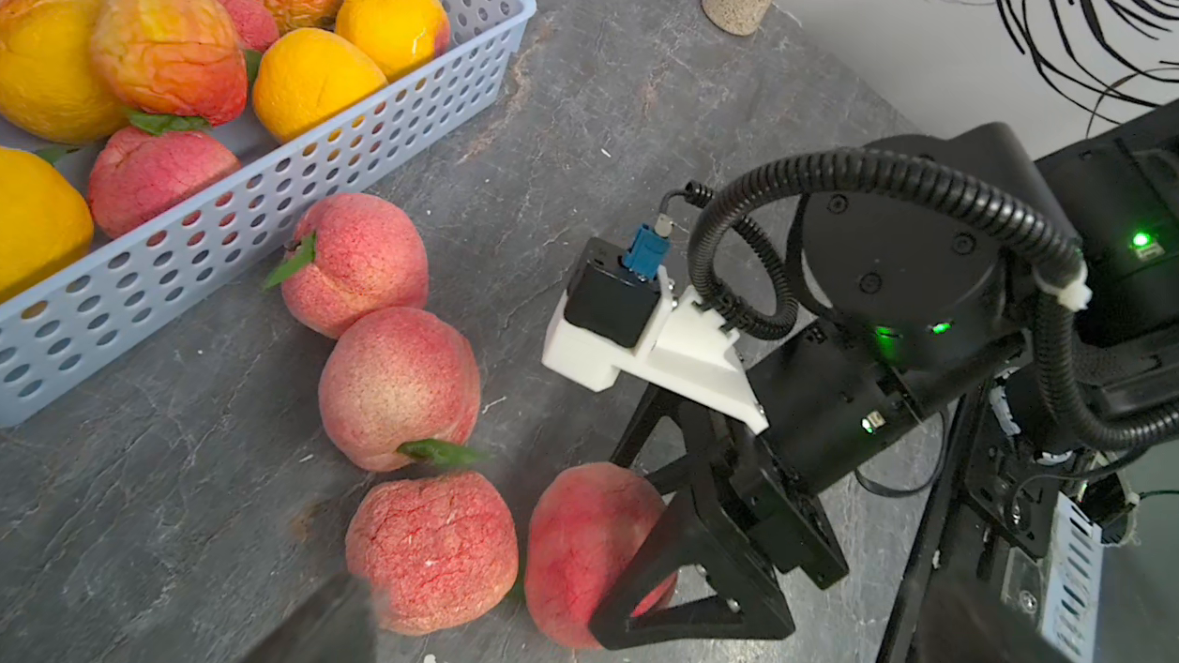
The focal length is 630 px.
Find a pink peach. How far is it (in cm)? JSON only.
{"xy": [399, 379], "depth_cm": 26.4}
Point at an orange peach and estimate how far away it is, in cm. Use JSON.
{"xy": [167, 54], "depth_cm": 27.9}
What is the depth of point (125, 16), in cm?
27.5
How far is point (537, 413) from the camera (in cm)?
35.4
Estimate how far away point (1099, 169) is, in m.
0.232
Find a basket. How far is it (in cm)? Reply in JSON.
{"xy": [5, 363], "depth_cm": 23.3}
